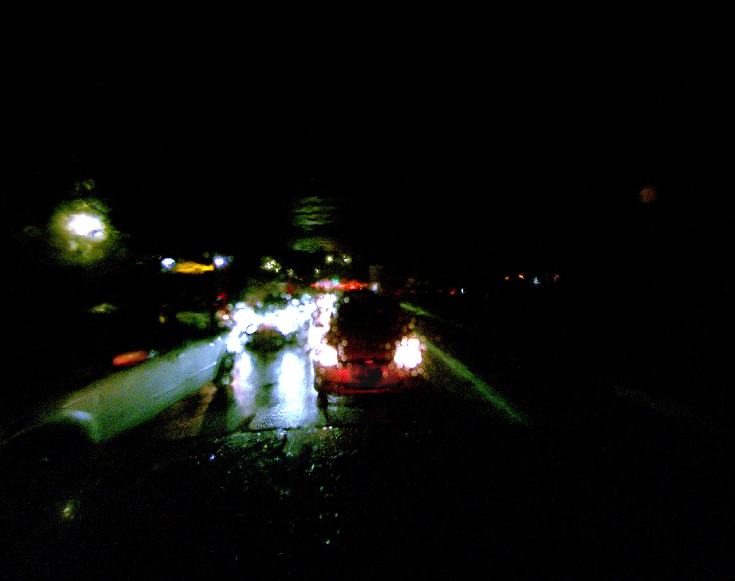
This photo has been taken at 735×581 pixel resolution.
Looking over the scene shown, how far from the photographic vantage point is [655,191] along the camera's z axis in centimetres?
272

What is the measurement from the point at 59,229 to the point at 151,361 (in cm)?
1250

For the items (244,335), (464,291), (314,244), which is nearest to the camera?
(244,335)

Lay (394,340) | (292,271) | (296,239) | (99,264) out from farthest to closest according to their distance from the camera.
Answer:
(292,271)
(296,239)
(99,264)
(394,340)

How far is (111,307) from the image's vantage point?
475 inches

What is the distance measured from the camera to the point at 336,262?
79.9 meters

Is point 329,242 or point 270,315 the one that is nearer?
point 270,315

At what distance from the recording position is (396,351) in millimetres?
3717

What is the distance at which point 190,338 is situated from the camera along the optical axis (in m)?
4.11

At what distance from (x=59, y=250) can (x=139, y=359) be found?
12.2 m

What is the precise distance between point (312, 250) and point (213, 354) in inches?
732

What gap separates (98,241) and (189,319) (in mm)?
12391

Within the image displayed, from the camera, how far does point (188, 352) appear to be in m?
3.49

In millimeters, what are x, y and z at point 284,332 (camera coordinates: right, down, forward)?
(-2695, 1250, 8260)

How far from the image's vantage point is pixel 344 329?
5.30 meters

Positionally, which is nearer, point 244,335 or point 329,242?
point 244,335

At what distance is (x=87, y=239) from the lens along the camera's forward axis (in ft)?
36.3

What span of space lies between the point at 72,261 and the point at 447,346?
48.5ft

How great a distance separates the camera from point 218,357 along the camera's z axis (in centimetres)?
411

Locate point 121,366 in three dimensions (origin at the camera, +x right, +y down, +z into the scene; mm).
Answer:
(-2661, 789, 2780)

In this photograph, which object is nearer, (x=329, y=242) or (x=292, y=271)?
(x=329, y=242)

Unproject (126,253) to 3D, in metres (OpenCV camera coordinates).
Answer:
(-12.10, -1.97, 12.87)

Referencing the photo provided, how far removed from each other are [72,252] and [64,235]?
0.71 metres
